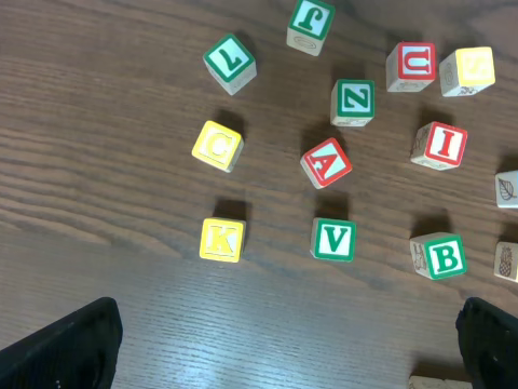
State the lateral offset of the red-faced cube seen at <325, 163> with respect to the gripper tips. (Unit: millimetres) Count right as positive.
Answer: 30
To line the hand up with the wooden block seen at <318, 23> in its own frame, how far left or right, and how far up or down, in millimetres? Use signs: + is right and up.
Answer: [26, 73]
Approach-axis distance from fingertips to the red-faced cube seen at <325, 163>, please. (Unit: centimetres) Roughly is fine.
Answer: 18
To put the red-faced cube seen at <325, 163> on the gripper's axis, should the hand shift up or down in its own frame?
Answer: down
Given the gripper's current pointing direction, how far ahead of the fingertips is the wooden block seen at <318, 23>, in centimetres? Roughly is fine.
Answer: 23
